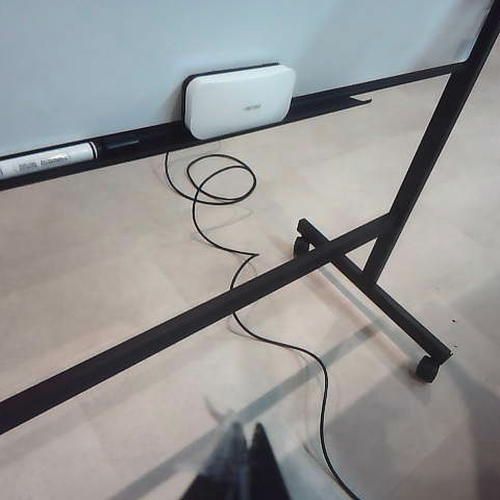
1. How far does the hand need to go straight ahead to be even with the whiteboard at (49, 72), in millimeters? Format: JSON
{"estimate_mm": 325}
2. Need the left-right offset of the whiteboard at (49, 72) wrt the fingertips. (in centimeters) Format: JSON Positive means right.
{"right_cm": -18.2}
